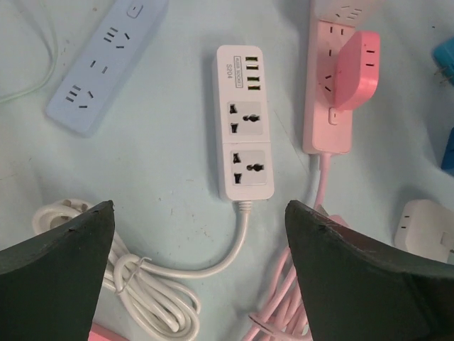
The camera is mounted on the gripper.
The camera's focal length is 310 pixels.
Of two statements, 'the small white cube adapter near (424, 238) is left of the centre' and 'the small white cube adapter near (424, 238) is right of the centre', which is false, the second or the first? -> The first
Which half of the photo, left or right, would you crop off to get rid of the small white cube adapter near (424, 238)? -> Right
